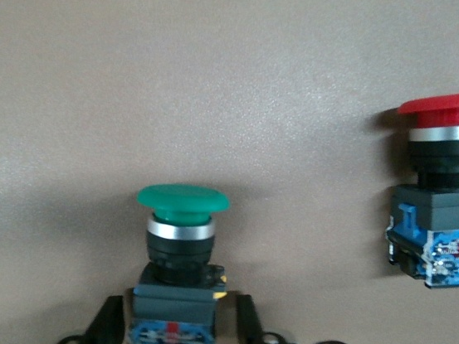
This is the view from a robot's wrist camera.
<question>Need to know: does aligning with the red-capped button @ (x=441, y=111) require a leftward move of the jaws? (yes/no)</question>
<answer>No</answer>
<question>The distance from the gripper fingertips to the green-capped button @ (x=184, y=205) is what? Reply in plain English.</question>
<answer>The green-capped button @ (x=184, y=205) sits 6.8 cm from the gripper's fingertips.</answer>
